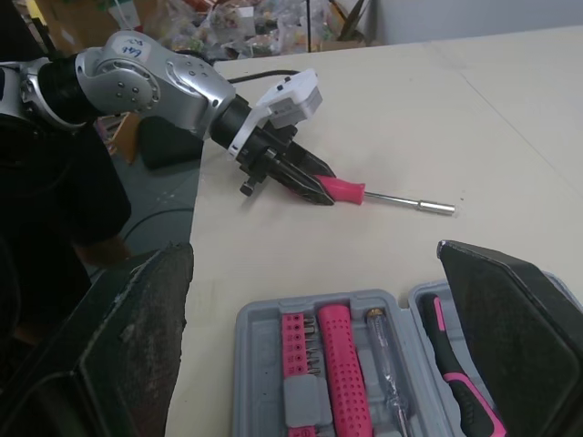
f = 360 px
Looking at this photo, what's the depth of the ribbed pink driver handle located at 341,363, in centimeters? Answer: The depth is 24.0 cm.
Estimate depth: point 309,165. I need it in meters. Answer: Somewhere near 0.379 m.
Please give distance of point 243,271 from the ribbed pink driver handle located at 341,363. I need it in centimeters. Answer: About 12.0 cm apart.
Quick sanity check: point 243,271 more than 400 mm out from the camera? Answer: No.
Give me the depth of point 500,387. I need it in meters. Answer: Estimated at 0.074 m.
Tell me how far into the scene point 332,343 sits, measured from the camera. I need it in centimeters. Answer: Approximately 25.2 cm.
